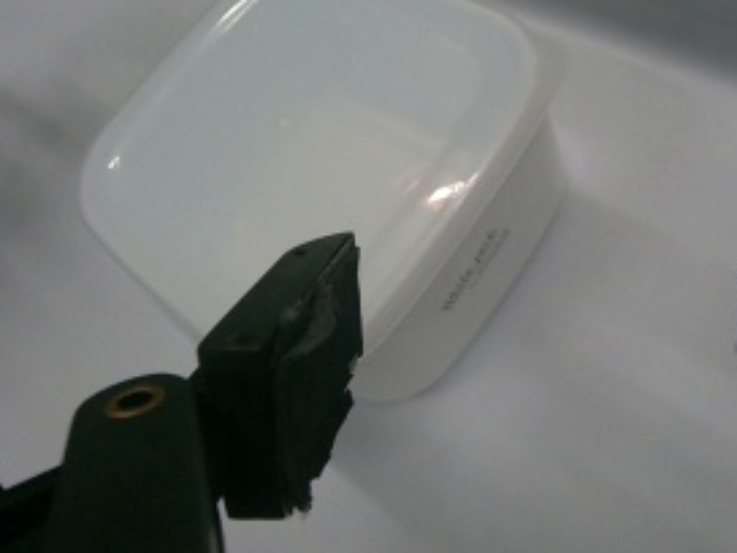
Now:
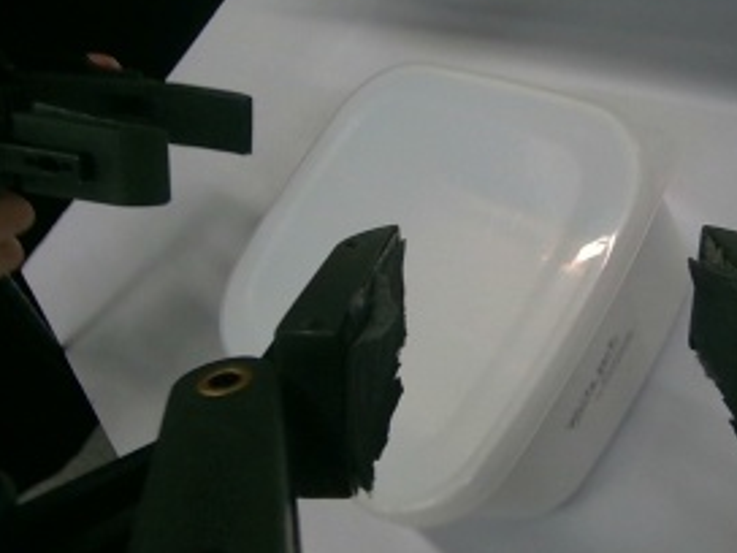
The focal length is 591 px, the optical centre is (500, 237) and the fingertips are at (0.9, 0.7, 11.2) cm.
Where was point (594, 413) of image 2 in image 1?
[471, 296]
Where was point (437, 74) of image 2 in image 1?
out of view
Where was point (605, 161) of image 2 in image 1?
[496, 72]
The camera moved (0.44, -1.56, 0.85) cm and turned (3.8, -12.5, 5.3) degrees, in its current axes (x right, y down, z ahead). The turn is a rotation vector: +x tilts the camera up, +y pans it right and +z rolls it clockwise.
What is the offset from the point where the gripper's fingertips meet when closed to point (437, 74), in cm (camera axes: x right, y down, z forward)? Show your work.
Same point in image 1: out of view, so can't triangulate
Depth by eye ≈ 18.5 cm
Right of the camera = (x - centre x) * depth / focal length = (437 - 500) * 18.5 / 591 = -2.0 cm
Down from the camera = (y - centre y) * depth / focal length = (74 - 237) * 18.5 / 591 = -5.1 cm
From the fingertips = (right, down, depth) - fingertips = (-2.0, -5.1, 18.5) - (0.9, 0.7, 11.2) = (-2.9, -5.8, 7.3) cm
Would the fingertips close on that exact spot? no
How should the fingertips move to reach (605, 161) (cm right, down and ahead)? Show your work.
Same point in image 1: (496, 72)
Lens distortion: small
Corrected for the turn = (496, 72) rotated by (-3.8, 12.5, -5.3) degrees = (612, 106)
Disparity in y = 106 - 161 = -55 px
Pixels from centre = 106 - 237 = -131 px
Depth = (focal length * move down - pixels from centre * move ahead) / disparity = (591 * (-1.56) - (-131) * 0.85) / (-55) = (-921.96 - (-111.35)) / (-55) = -810.61 / (-55) = 14.7 cm
Right of the camera = (x - centre x) * depth / focal length = (605 - 500) * 14.7 / 591 = 2.6 cm
Down from the camera = (y - centre y) * depth / focal length = (161 - 237) * 14.7 / 591 = -1.9 cm
From the fingertips = (right, down, depth) - fingertips = (2.6, -1.9, 14.7) - (0.9, 0.7, 11.2) = (1.7, -2.6, 3.5) cm
Would the fingertips close on that exact spot? no
